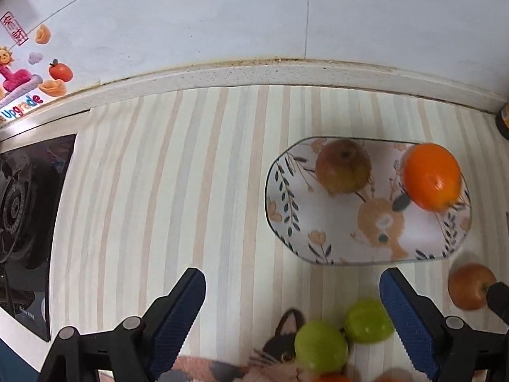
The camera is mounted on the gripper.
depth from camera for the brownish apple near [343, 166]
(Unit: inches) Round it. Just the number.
10
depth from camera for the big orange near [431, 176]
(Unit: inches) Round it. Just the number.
10
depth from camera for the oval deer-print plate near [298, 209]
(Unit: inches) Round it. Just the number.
12
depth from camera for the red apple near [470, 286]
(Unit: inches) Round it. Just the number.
9
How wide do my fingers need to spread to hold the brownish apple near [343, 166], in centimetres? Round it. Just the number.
6
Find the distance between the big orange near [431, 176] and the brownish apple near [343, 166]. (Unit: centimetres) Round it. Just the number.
10
